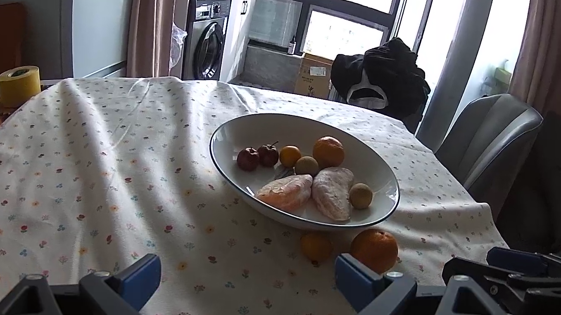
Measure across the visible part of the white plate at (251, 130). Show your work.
Real size ≈ 19.8 cm
Edges: (209, 144), (398, 203)
Apparent size = √((398 - 209)² + (203 - 144)²) = 198 px
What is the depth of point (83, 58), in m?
0.868
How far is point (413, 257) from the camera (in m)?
0.272
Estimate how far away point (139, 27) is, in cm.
107.1
